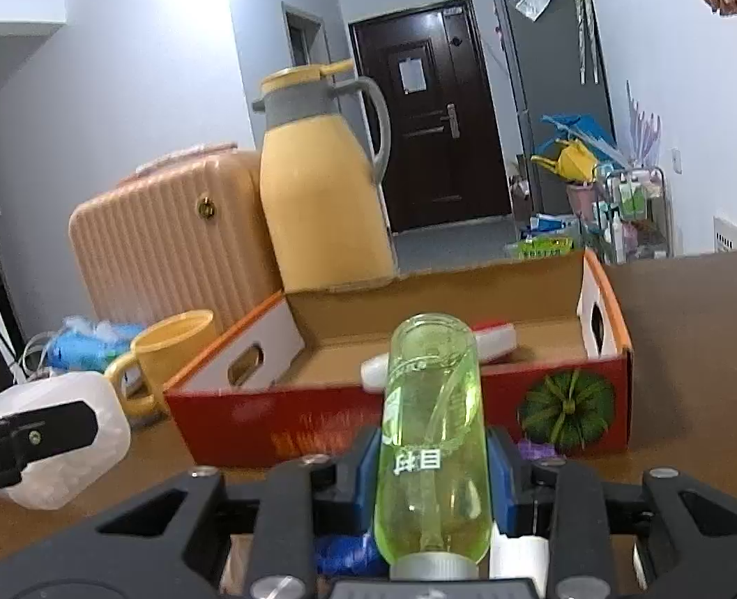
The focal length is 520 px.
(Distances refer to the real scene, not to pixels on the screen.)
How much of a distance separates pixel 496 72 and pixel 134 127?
10.032 feet

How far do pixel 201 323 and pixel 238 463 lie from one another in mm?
213

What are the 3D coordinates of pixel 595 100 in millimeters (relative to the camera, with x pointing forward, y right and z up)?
(2645, 1285, 1175)

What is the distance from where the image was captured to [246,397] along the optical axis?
0.34 metres

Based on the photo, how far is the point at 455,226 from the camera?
4.75 m

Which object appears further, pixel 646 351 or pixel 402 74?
pixel 402 74

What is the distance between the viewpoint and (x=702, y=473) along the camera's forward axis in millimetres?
241

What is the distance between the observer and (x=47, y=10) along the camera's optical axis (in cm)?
270.1

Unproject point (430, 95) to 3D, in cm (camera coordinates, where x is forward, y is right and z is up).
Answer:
(448.1, 53.1, 186.8)

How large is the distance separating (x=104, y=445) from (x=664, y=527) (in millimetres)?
201

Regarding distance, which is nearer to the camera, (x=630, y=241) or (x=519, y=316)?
(x=519, y=316)

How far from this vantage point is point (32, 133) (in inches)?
125.84

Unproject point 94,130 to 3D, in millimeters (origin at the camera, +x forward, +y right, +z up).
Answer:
(3037, -1883, 1134)

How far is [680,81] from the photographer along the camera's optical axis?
1.37 meters

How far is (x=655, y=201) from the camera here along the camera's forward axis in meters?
1.78

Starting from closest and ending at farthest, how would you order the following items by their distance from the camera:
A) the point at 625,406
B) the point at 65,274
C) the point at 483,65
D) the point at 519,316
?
the point at 625,406
the point at 519,316
the point at 65,274
the point at 483,65

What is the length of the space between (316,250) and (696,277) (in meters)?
0.44

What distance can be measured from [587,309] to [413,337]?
329 mm

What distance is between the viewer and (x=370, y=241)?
0.60 meters

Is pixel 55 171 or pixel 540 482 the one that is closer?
pixel 540 482

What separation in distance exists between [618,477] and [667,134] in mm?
1844

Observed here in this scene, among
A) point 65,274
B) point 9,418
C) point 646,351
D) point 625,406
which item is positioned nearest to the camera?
point 9,418

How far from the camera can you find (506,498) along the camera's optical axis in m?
0.09
